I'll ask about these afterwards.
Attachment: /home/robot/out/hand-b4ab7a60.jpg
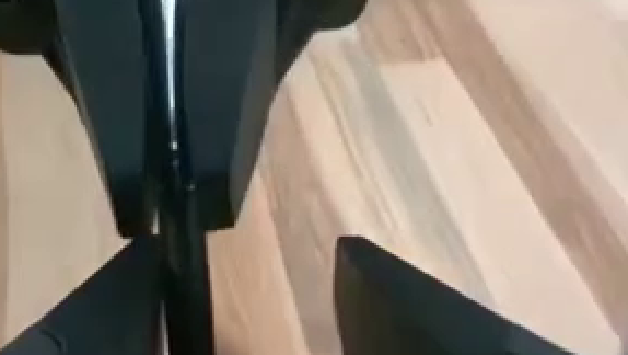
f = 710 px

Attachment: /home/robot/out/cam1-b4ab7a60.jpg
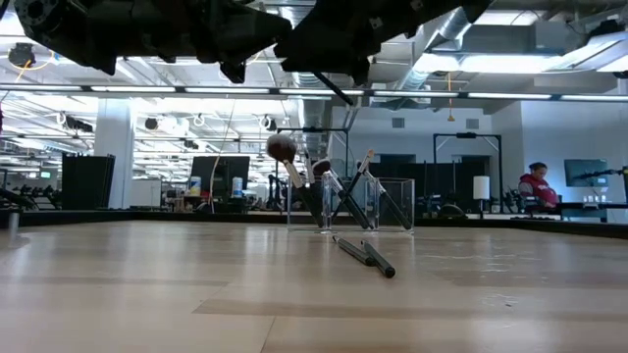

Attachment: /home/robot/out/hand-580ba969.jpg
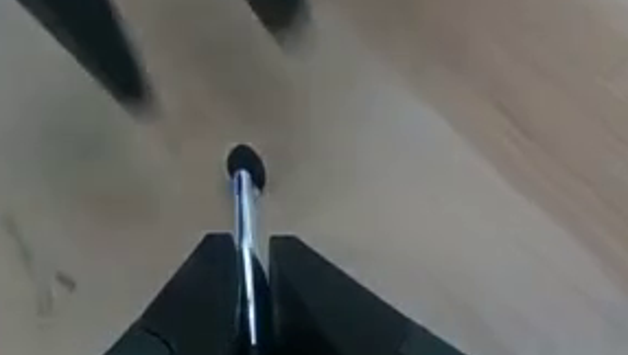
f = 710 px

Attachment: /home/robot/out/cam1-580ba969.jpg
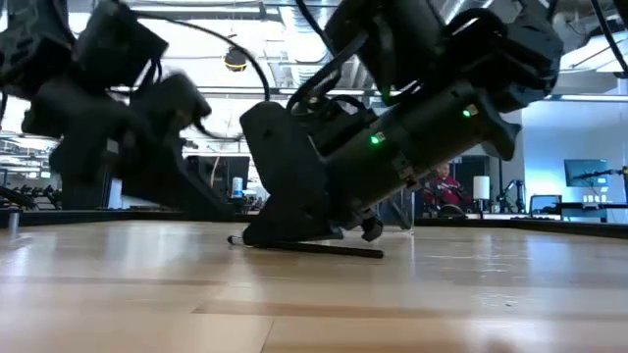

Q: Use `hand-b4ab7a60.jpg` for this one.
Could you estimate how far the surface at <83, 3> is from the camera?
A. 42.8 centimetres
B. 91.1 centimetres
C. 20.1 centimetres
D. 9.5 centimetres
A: D
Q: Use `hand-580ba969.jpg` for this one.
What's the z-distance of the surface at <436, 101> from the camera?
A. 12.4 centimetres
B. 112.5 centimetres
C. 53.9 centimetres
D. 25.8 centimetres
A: A
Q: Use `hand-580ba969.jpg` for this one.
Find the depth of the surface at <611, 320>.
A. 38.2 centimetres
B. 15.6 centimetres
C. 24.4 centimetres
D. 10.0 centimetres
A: D
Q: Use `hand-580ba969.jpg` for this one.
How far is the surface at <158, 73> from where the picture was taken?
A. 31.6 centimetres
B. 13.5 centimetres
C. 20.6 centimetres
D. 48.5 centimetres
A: B
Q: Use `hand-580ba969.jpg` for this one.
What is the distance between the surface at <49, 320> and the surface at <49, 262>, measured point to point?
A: 1.1 centimetres.
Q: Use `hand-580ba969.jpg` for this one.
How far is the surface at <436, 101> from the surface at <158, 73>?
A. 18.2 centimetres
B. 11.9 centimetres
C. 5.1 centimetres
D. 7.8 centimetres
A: C
